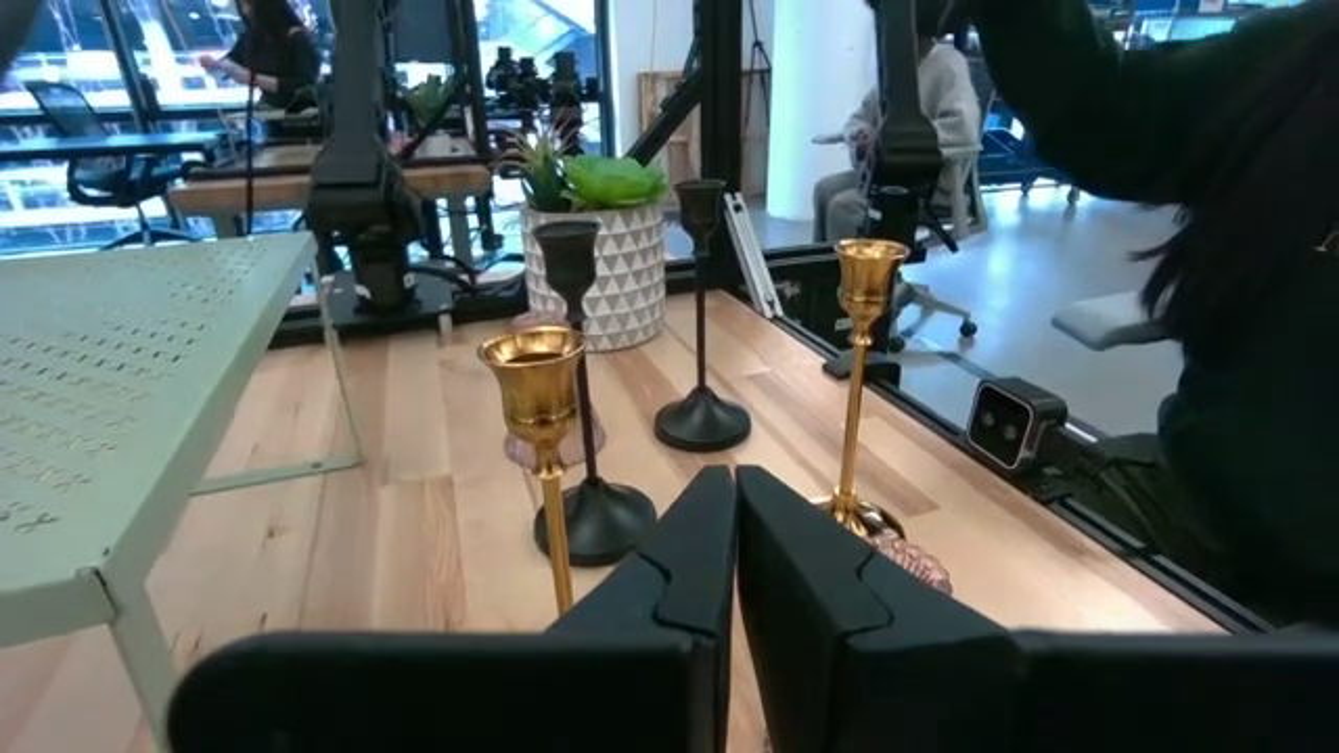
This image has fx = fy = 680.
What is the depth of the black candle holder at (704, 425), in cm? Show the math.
True span ~ 17.6 cm
Edges: (702, 180), (702, 450)
Apparent span = 450 - 180 = 270 px
Distance from the camera = focal length * true span / apparent span = 680 * 17.6 / 270 = 44.3 cm
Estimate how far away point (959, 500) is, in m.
0.40
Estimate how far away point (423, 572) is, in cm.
35.6
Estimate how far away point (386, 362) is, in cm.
61.8
